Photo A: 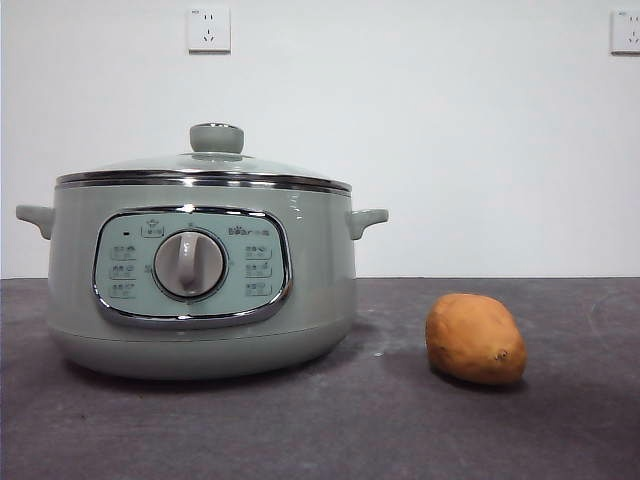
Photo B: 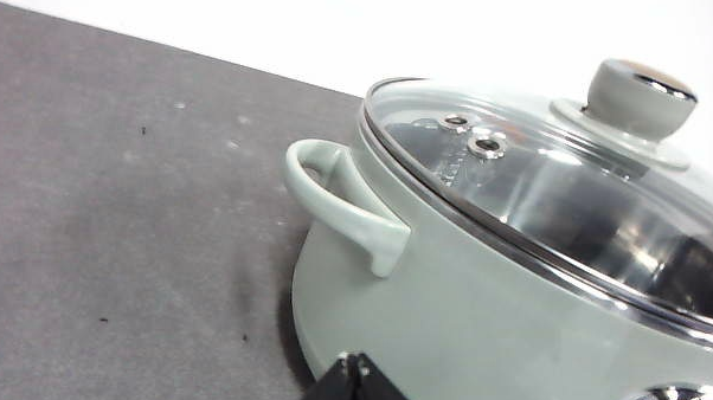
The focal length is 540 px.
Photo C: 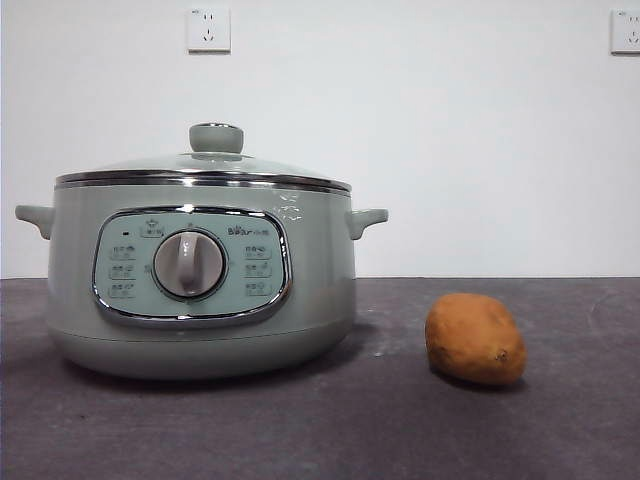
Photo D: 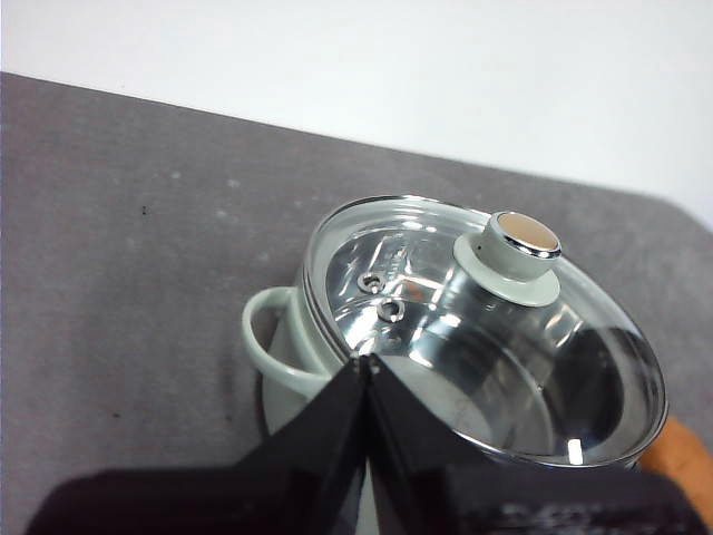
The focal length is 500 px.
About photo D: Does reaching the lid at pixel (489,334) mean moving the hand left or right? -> That's right.
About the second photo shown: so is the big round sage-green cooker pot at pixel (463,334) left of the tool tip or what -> No
